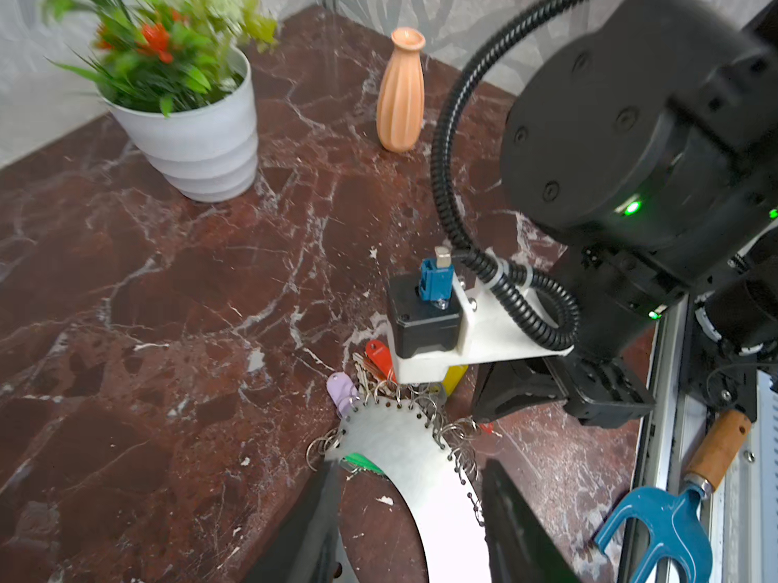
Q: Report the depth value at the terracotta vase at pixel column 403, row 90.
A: Estimated at 41.3 centimeters.
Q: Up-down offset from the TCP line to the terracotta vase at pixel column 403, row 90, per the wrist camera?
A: Nudge it 9.2 centimeters up.
